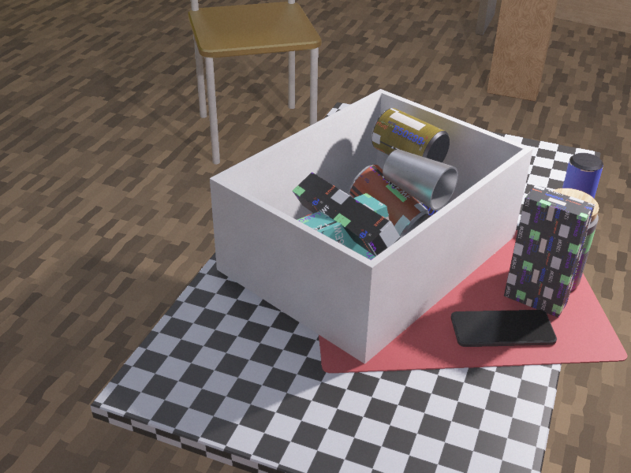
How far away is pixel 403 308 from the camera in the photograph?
1.08 meters

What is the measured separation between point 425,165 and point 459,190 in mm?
177

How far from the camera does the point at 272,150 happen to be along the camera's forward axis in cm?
118.1

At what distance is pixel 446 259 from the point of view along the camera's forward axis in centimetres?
112.2

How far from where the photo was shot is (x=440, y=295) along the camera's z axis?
1160mm

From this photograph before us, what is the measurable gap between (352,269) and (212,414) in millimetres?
257

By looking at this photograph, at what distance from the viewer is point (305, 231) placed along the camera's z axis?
1015mm

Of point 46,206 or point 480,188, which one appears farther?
point 46,206

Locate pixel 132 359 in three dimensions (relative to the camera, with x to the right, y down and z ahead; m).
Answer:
(-0.252, 0.169, 1.061)

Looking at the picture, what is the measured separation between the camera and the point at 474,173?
4.208 ft

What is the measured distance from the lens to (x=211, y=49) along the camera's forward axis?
2.67 m

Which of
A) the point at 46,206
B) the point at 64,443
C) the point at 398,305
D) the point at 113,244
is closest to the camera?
the point at 398,305

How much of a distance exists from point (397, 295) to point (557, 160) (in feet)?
2.05

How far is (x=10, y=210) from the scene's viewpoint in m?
2.67

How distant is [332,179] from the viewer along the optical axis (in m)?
1.34

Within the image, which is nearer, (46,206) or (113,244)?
(113,244)

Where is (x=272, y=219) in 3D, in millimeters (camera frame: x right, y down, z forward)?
(-59, -23, 1054)

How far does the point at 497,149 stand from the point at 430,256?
263 mm

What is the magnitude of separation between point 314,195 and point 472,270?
0.28 metres

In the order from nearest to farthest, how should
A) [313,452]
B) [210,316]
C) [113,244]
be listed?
[313,452] < [210,316] < [113,244]

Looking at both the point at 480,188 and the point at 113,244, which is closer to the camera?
the point at 480,188

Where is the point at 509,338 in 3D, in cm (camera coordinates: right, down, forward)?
(27.4, 14.4, 109.0)

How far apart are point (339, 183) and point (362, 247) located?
0.973 feet
